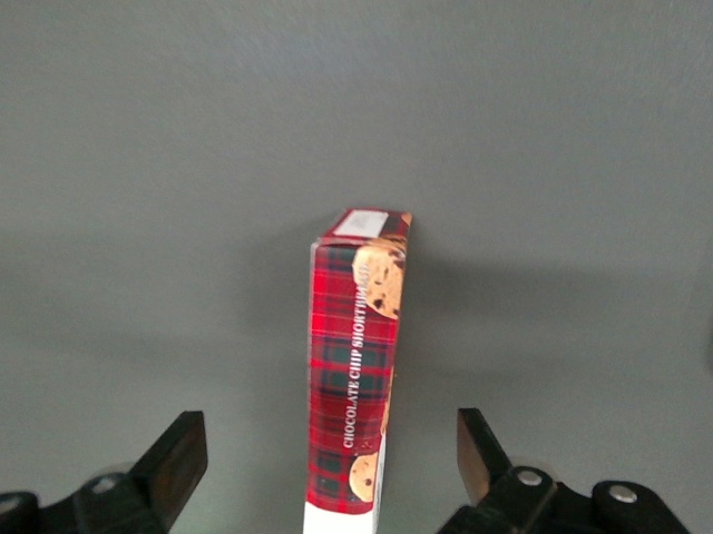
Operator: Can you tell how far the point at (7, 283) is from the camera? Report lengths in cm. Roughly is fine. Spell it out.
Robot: twenty-nine centimetres
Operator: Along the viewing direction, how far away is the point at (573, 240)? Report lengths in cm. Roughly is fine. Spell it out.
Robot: twenty-six centimetres
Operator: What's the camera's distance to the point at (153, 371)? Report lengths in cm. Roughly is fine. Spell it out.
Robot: thirty centimetres
